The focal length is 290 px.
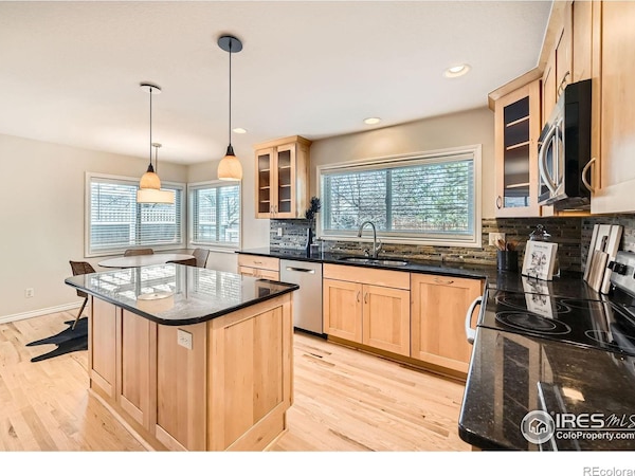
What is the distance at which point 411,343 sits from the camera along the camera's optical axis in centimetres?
259

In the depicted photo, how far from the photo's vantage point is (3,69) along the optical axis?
1991 mm

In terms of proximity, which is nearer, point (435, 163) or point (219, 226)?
point (435, 163)

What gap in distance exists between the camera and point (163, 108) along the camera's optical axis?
2.71 metres

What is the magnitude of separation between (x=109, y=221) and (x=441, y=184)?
4.75 metres

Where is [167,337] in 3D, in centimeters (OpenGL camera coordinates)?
(-77, -52, -150)

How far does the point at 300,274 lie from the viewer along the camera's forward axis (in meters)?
3.26

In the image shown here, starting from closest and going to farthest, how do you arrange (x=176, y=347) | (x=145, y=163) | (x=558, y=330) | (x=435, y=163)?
(x=558, y=330) → (x=176, y=347) → (x=435, y=163) → (x=145, y=163)

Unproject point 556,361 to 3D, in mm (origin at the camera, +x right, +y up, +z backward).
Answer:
(682, -353, -849)

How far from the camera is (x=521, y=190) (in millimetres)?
2157

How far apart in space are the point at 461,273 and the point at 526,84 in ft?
4.62

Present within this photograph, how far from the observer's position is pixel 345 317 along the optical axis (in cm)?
297

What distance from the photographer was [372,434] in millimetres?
1794

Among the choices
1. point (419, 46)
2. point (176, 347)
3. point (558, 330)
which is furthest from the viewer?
point (419, 46)

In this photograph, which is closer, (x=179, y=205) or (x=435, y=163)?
(x=435, y=163)

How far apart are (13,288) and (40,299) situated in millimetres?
329

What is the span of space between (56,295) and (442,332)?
16.1ft

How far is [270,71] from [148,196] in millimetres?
1802

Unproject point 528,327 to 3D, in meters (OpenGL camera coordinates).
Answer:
(0.81, -0.34, -1.13)

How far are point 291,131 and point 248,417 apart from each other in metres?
2.92

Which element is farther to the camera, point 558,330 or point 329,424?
point 329,424

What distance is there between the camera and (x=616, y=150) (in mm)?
792

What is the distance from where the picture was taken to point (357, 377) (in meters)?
2.45
